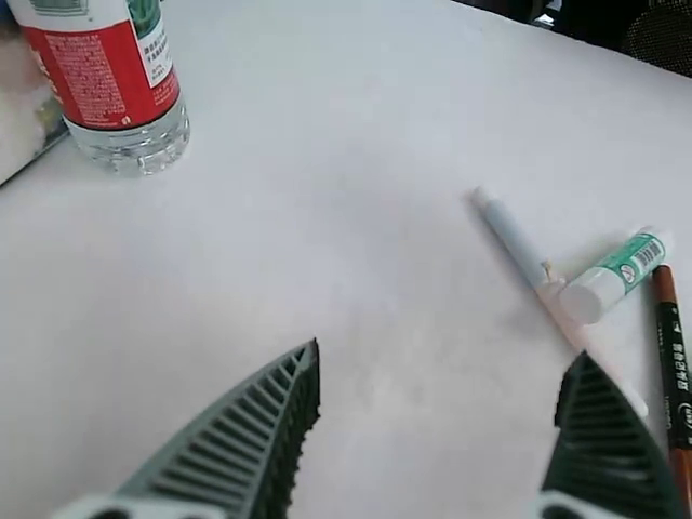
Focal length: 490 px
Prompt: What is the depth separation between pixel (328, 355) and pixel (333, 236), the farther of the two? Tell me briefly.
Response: The extra depth of pixel (333, 236) over pixel (328, 355) is 1.7 in.

